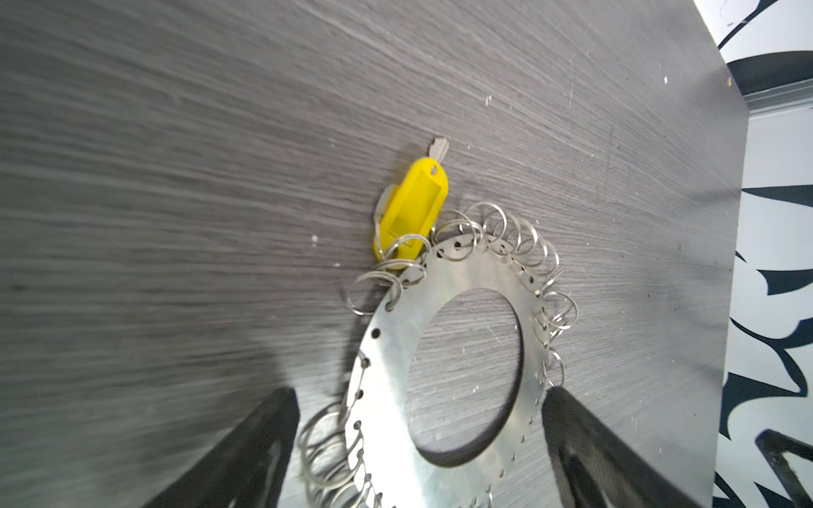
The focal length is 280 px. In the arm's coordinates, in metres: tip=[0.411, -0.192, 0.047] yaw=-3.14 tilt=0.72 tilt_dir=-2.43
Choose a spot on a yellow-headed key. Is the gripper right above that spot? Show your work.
Yellow-headed key: pixel (411, 211)
Where the gripper would land: (371, 367)
Error right in the image ≈ 0.015 m
Error up in the image ≈ 0.063 m
Image right, in the arm's axes = (cos(yaw), sin(yaw)) = (cos(-3.14), sin(-3.14)) = (-1.000, -0.002)
Image up, in the arm's axes = (-sin(yaw), cos(yaw)) = (0.002, -1.000)
Move = error right × image right + error up × image up = 0.015 × (-1.000, -0.002) + 0.063 × (0.002, -1.000) = (-0.015, -0.063) m
Target = tip + move = (0.411, -0.192) + (-0.015, -0.063) = (0.396, -0.255) m
Distance to move = √((-0.015)² + (-0.063)²) = 0.065 m
Lined up (within 0.02 m)? 0.065 ≥ 0.02, so no
